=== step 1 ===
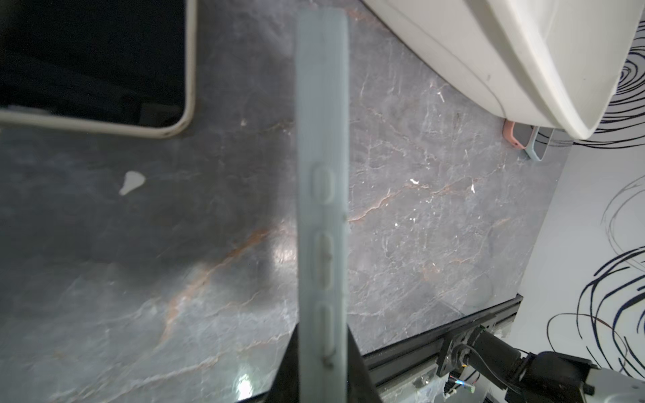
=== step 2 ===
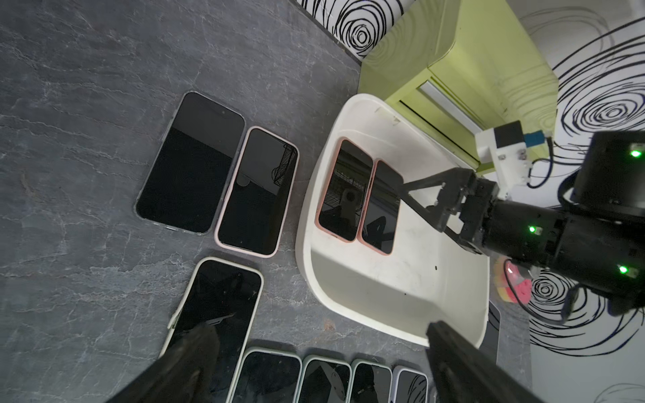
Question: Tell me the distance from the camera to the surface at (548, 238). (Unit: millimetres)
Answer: 211 mm

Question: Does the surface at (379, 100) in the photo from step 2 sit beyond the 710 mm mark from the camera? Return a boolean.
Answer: False

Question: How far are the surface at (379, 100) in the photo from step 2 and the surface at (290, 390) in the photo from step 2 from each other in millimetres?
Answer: 366 mm

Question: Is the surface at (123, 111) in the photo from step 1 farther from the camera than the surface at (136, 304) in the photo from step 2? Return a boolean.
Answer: False

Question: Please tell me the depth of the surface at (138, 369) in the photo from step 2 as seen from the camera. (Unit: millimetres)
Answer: 206 mm

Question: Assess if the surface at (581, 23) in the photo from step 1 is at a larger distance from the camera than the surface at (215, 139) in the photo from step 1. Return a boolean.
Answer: True

